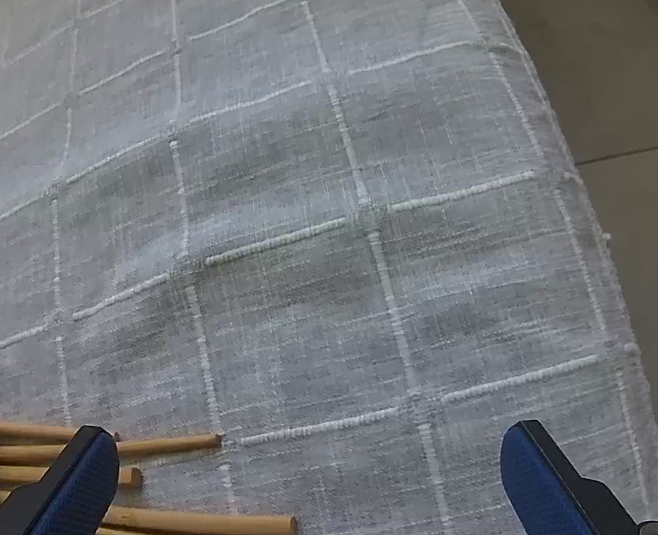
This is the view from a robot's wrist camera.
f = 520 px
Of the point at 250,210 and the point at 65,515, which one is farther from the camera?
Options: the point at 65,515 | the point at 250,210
the point at 250,210
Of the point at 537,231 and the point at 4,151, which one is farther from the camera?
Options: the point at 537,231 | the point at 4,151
the point at 4,151
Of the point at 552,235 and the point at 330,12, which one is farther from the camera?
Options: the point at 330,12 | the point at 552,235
the point at 330,12
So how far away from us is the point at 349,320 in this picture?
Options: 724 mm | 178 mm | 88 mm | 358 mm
178 mm
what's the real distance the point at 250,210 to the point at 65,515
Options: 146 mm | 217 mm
146 mm
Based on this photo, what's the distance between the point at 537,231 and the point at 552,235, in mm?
6 mm.
